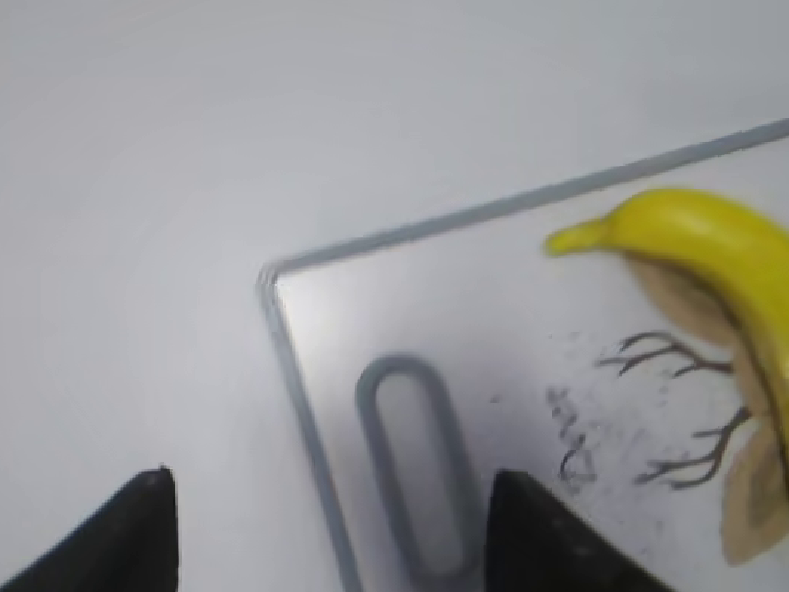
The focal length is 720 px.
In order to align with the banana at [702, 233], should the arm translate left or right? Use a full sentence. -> Aligning the TCP with the banana at [702, 233] requires a shift to the right.
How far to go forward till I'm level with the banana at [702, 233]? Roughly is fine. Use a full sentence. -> In the gripper's forward direction, the gap from the tips to the banana at [702, 233] measures 18cm.
